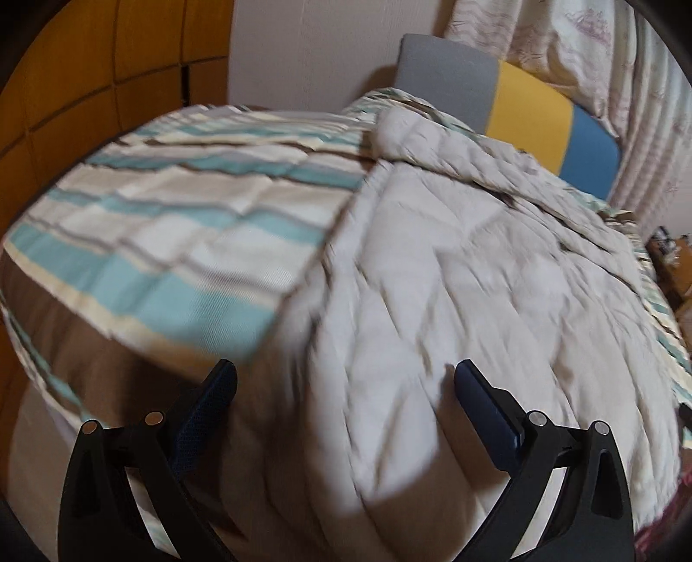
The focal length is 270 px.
[request] What is the distance between the camera and the surface at (426, 189)? Tell me briefly.
[reply] Looks like 21.4 centimeters.
[request] Compute the depth of the surface at (414, 445) in camera coordinates. Tell me briefly.
[reply] 8.6 centimeters from the camera.
[request] Check: the surface at (491, 304) nearer than 20 centimeters to camera? Write 1 for yes and 0 for no.
[reply] 1
[request] how far away is the surface at (469, 355) from the camera in this shot
Tell me briefly.
[reply] That's 11.3 centimeters.
[request] From the camera's point of view, how much farther is the surface at (479, 183) than the surface at (231, 268)? Tell me briefly.
[reply] By about 8.9 centimeters.
